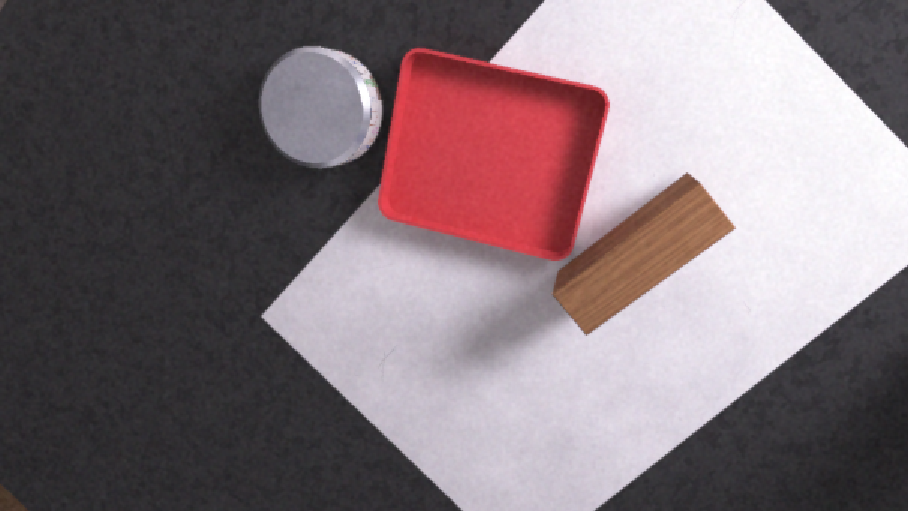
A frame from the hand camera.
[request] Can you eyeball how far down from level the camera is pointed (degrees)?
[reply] 73°
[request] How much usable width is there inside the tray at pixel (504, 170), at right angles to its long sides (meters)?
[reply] 0.12 meters
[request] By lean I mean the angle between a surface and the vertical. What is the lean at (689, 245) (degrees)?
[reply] 90°
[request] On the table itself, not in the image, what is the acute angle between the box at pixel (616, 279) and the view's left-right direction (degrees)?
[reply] 41°
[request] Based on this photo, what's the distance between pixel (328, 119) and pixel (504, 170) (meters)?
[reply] 0.13 meters
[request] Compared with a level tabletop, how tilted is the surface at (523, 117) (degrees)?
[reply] 0°
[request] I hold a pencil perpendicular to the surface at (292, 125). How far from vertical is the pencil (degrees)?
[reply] 0°
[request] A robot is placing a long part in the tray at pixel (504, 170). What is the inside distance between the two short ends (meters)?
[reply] 0.14 meters
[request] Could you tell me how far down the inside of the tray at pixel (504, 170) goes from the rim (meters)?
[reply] 0.02 meters
